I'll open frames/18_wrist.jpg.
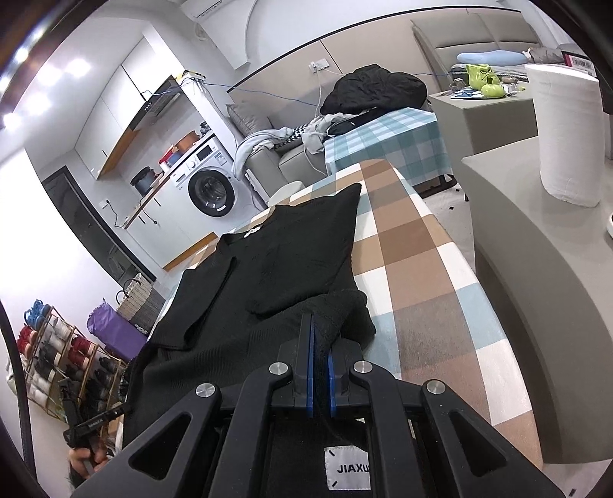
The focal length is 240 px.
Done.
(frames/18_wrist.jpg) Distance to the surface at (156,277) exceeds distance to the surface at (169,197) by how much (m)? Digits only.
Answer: 0.68
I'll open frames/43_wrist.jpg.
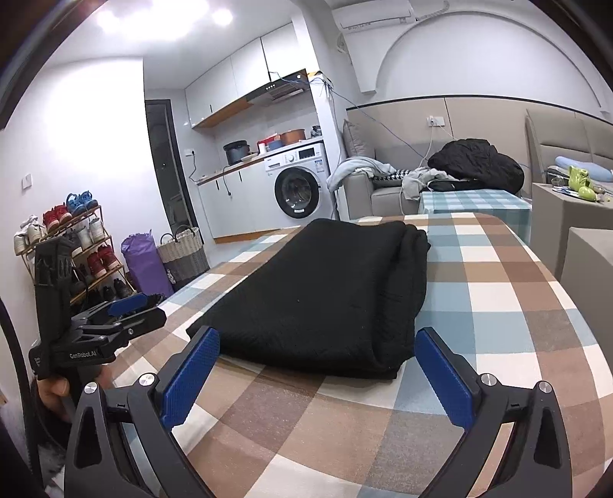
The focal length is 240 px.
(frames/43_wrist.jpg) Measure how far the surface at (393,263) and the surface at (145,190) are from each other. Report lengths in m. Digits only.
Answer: 2.41
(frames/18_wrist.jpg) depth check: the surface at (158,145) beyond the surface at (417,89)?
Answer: yes
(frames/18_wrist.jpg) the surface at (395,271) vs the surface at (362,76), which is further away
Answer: surface at (362,76)
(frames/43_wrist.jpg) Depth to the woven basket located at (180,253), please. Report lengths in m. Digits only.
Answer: 1.65
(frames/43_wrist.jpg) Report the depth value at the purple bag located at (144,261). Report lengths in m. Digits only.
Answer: 1.49
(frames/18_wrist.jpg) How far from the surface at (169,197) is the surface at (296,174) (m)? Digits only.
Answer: 1.64
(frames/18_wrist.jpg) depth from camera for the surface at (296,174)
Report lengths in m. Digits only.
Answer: 1.90
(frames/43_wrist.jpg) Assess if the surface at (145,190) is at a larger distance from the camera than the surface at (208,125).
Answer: no
